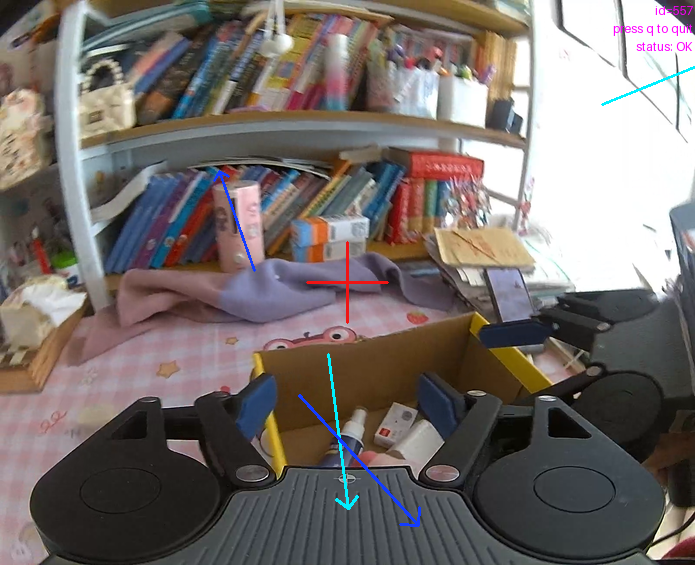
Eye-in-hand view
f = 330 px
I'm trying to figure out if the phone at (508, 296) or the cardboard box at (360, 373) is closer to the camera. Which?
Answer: cardboard box
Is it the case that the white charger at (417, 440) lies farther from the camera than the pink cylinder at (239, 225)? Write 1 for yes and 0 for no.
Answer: 0
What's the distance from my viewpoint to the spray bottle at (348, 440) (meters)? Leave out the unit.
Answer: 0.295
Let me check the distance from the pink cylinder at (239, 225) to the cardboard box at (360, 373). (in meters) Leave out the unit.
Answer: 0.345
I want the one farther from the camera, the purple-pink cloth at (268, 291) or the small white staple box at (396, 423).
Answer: purple-pink cloth
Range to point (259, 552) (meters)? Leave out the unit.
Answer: 0.039
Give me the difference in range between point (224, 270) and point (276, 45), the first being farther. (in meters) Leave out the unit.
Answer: 0.193
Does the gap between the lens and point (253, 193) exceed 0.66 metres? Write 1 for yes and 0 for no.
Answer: 0
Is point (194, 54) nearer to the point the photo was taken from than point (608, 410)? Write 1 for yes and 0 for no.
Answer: 0
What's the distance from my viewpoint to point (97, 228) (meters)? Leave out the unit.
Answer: 0.464
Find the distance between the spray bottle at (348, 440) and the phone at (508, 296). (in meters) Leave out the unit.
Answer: 0.359
